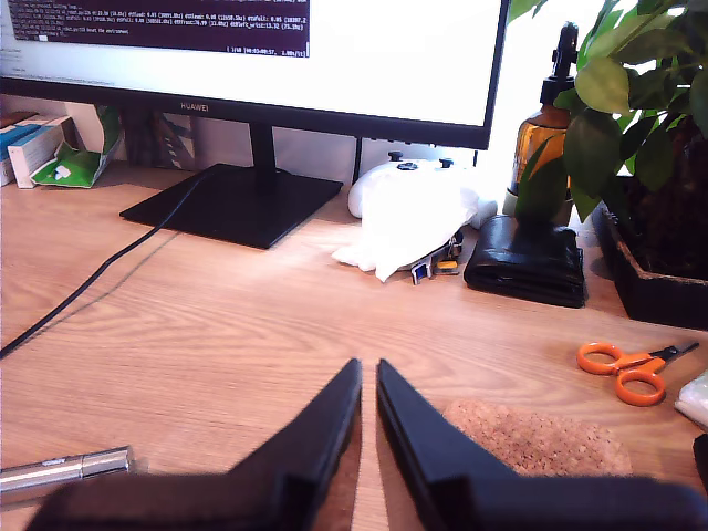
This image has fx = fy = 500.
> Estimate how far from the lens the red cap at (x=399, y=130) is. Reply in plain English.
There isn't a red cap in this view.
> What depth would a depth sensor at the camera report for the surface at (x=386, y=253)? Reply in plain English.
The surface at (x=386, y=253) sits about 46.7 centimetres away.
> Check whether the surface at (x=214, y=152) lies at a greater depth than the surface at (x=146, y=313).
yes
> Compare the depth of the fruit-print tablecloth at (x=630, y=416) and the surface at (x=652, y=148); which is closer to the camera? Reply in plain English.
I can't tell, because I don't see any fruit-print tablecloth.
